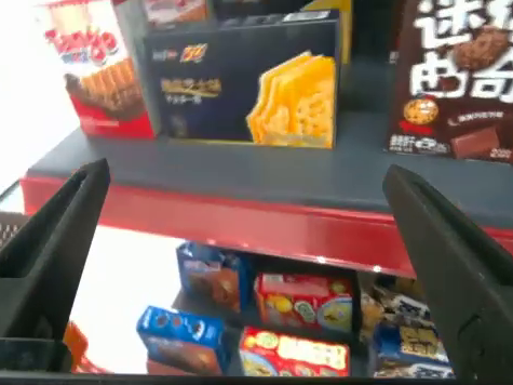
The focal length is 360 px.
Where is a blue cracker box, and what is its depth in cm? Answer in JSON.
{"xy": [180, 335], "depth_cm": 56.8}
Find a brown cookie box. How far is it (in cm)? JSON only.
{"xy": [478, 71], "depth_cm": 22.8}
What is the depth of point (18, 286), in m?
0.076
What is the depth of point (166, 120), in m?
0.349
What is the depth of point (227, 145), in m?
0.341
